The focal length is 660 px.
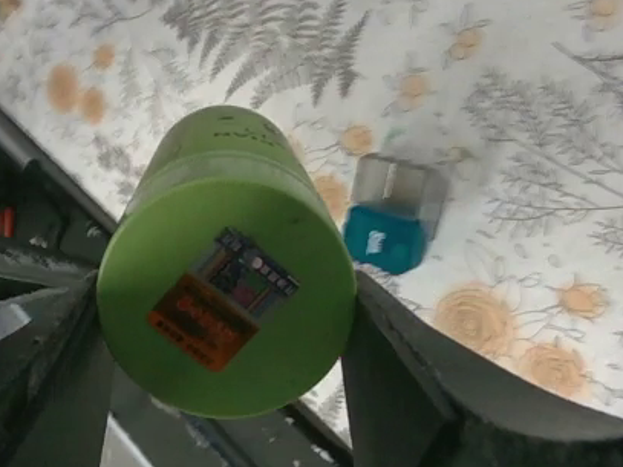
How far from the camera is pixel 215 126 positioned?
0.16 m

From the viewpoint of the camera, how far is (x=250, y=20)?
405 mm

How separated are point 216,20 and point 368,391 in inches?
13.95

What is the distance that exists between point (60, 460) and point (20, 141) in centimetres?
50.8

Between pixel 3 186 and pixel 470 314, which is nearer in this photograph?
pixel 470 314

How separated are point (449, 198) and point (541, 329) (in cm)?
7.7

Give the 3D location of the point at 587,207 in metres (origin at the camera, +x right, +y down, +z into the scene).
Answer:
(0.125, -0.013, 0.320)

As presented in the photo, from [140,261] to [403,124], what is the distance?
26.4 centimetres

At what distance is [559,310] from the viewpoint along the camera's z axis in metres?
0.33

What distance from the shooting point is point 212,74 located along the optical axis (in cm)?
42.6

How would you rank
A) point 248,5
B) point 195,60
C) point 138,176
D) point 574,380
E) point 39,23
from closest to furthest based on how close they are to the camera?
point 574,380 → point 248,5 → point 195,60 → point 138,176 → point 39,23

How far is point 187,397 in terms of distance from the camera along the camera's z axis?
0.416 feet

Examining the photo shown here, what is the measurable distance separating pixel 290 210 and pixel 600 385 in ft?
0.85

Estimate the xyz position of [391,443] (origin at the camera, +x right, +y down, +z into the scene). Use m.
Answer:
(0.011, 0.029, 0.096)

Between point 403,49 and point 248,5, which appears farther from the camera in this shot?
point 248,5

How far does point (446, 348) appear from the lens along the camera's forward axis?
9.9 centimetres

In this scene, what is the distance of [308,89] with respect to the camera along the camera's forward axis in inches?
15.32

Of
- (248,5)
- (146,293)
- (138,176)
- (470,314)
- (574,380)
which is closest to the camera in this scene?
(146,293)

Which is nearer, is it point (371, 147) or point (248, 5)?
point (371, 147)

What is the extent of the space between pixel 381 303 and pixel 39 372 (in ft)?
0.19

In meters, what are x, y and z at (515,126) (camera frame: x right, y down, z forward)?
(0.097, -0.052, 0.332)

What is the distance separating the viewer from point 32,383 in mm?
83

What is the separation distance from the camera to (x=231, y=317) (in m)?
0.12
